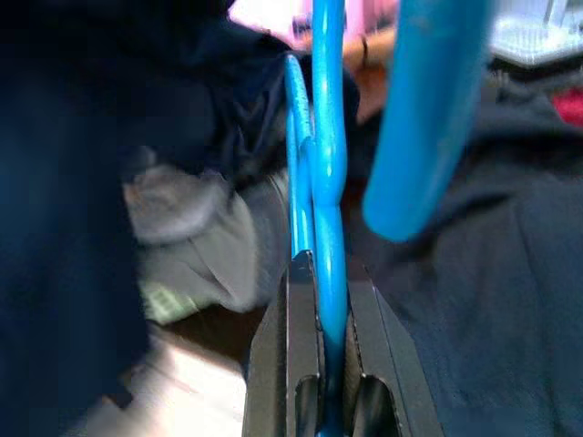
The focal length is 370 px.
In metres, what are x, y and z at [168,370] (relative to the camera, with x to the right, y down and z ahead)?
(-0.086, 0.110, 0.258)

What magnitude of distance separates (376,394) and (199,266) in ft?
0.627

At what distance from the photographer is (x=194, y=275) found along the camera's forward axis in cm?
24.3

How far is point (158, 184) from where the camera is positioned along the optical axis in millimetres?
233

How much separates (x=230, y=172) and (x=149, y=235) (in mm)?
66

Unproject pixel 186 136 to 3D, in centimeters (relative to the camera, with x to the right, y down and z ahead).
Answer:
(-6.6, -4.9, 23.6)

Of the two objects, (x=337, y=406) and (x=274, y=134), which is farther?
(x=274, y=134)

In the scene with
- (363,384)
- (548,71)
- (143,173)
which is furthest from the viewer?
(548,71)

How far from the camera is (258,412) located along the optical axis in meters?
0.060

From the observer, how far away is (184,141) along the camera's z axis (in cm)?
23.6

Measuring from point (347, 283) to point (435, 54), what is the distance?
49 mm

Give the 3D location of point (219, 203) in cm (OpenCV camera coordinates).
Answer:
(-4.5, -0.6, 23.8)

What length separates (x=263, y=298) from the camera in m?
0.251

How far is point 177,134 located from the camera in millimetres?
233

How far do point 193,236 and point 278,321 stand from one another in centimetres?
17.1

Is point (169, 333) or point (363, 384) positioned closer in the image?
point (363, 384)

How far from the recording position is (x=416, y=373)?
0.065 metres

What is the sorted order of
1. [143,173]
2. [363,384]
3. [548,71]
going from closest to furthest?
1. [363,384]
2. [143,173]
3. [548,71]

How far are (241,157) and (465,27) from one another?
0.199 m

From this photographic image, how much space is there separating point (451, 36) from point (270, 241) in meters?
0.197

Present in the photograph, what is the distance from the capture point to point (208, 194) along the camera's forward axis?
23.5 cm

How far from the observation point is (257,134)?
25.5cm

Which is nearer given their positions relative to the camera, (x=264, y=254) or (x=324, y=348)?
(x=324, y=348)
